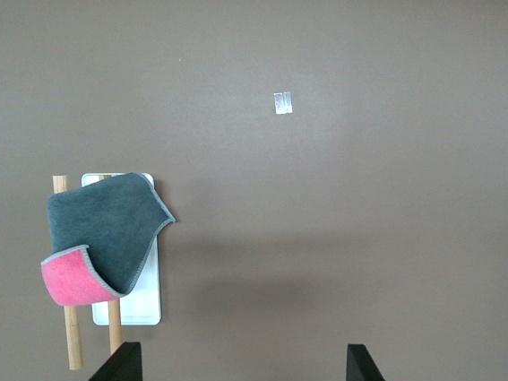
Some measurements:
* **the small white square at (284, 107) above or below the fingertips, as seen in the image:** Above.
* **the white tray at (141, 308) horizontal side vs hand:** Left.
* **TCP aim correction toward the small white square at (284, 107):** Right: 1.3 inches / up: 7.7 inches.
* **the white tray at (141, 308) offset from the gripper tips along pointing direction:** 14.8 inches.
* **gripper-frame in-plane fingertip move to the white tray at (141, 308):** Left: 7.5 inches / down: 4.5 inches.
